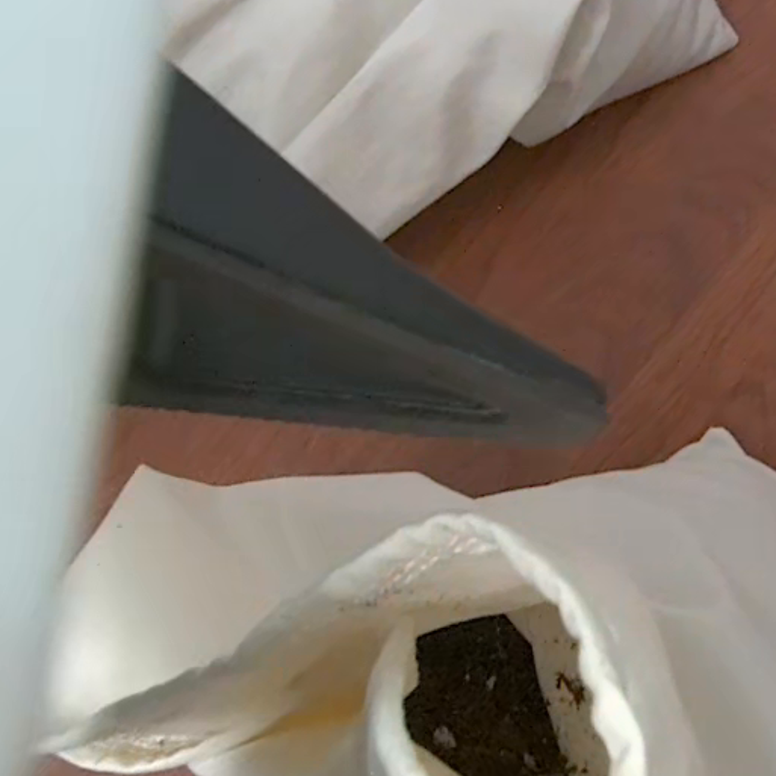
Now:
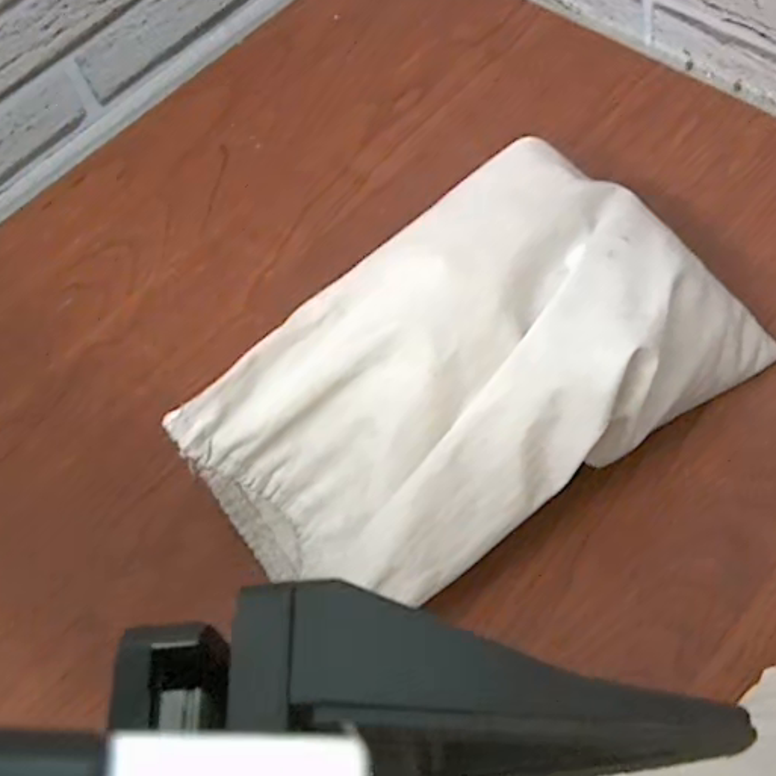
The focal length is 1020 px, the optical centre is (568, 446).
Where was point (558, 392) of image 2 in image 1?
[493, 36]
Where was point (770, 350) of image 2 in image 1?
[725, 34]
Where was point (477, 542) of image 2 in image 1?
[385, 215]
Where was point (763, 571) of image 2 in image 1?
[703, 276]
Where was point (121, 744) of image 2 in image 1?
moved
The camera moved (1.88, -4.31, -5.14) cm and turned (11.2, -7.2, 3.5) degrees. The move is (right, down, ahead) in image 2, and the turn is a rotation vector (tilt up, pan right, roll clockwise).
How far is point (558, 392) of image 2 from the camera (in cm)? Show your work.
Match in image 1: (493, 36)
Lens distortion: small, but non-square pixels can throw off triangulation
Estimated depth: about 45.8 cm
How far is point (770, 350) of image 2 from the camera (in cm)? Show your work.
Match in image 1: (725, 34)
Lens distortion: small, but non-square pixels can throw off triangulation
Estimated depth: about 53.8 cm
